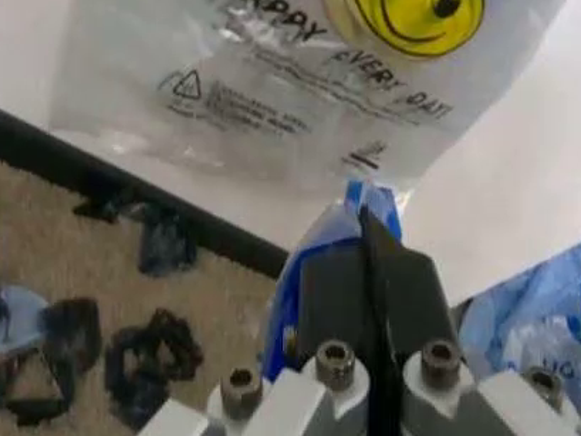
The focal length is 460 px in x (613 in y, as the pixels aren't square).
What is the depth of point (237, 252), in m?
0.588
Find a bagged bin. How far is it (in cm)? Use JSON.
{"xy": [297, 41], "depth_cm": 28.9}
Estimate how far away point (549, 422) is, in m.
0.069
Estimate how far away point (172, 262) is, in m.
0.527
